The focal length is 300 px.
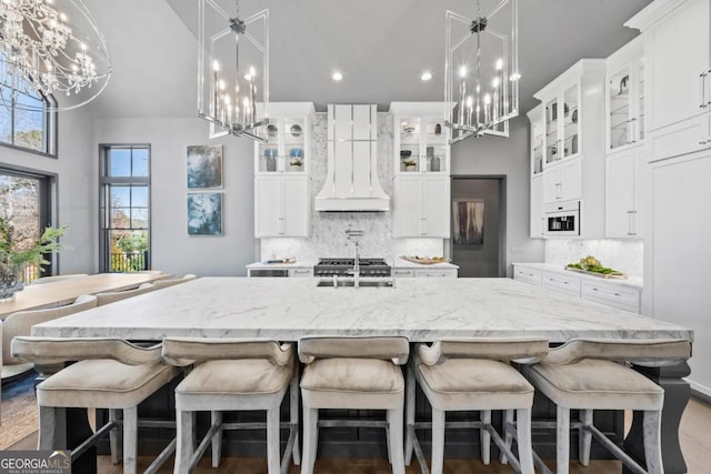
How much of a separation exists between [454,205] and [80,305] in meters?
4.75

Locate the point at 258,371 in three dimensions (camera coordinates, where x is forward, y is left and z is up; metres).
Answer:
(1.38, 0.44, -0.61)

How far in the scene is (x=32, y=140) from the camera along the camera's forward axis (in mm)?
4109

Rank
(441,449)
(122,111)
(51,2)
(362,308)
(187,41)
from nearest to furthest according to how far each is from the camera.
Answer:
1. (441,449)
2. (362,308)
3. (51,2)
4. (187,41)
5. (122,111)

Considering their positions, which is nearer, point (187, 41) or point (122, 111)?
point (187, 41)

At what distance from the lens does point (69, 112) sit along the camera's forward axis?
15.0ft

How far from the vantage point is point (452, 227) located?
5.09 m

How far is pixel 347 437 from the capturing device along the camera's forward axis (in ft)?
5.86

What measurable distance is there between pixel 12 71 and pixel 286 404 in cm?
340

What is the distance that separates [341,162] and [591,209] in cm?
326

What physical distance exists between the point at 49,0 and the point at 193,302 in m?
2.58

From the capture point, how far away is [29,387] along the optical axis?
2.64m

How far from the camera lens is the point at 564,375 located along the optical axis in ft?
4.49

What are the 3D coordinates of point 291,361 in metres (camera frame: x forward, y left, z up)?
(1.48, 0.31, -0.61)

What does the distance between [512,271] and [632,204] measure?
78.0 inches

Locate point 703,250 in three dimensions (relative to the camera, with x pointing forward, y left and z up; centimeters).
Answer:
(232, -267, -10)

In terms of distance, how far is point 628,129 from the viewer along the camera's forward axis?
325cm

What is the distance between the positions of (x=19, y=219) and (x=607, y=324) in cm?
634

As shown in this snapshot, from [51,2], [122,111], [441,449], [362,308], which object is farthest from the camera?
[122,111]

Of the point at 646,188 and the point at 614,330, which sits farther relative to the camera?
the point at 646,188

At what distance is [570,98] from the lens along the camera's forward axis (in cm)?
385

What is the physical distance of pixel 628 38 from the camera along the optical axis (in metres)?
3.11

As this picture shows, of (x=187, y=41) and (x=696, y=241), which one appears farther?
(x=187, y=41)
